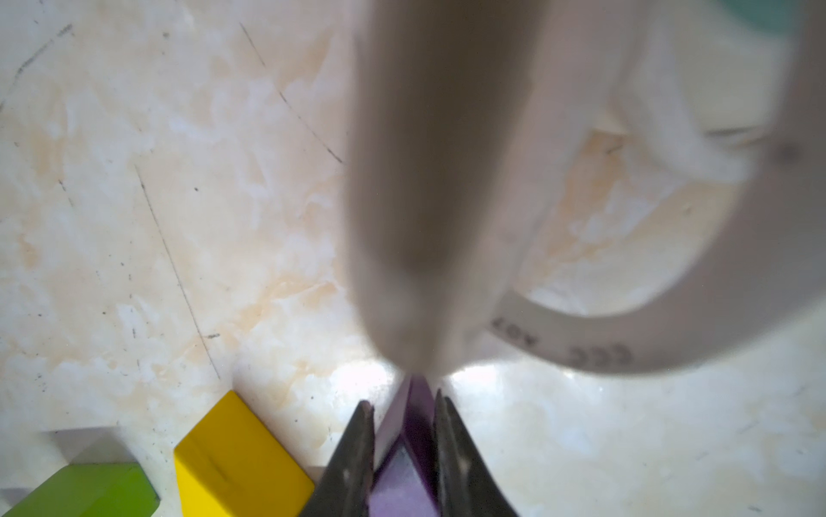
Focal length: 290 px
<question>You're trying to reach the dark green block at (99,489). Move left or right?</question>
<answer>left</answer>
<question>how far forward must the claw go to be level with the dark green block at (99,489)</question>
<answer>roughly 1.7 cm</answer>
<question>wrist cam: the dark green block at (99,489) above or below the jaws' center line, how far</question>
<answer>7.9 cm down</answer>
